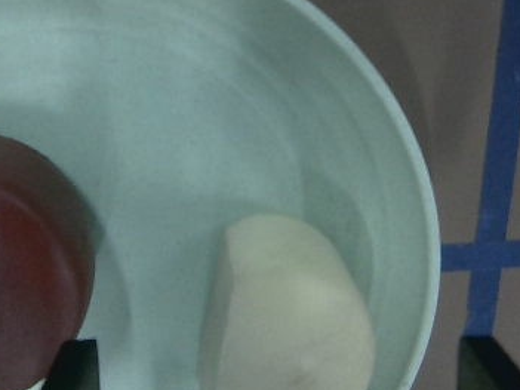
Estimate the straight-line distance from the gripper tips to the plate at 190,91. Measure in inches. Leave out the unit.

3

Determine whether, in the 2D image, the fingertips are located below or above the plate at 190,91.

below

